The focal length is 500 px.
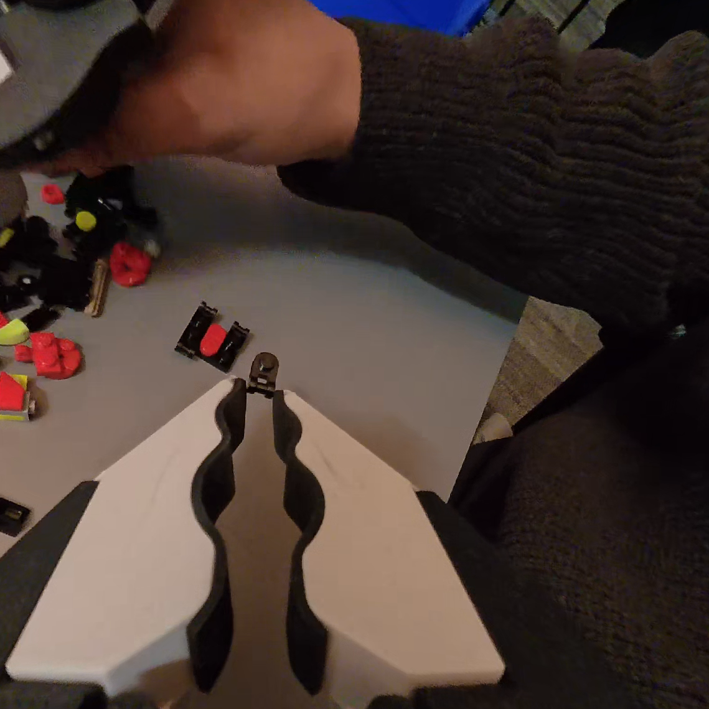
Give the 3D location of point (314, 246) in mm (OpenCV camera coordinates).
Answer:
(-25, -55, 287)

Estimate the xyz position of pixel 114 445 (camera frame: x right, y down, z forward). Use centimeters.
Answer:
(-8.8, 3.3, 16.7)

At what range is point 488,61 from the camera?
0.726 feet

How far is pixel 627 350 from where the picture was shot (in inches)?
12.49

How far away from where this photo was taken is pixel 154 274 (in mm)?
217

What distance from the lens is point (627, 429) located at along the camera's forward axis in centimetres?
25.5

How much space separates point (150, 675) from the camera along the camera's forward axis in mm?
55

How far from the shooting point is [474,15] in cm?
45.5

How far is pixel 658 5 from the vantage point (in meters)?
2.172

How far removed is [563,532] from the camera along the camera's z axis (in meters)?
0.210

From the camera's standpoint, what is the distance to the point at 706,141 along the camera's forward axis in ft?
0.820

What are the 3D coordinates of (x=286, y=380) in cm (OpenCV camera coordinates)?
(-3.3, 1.4, 22.8)
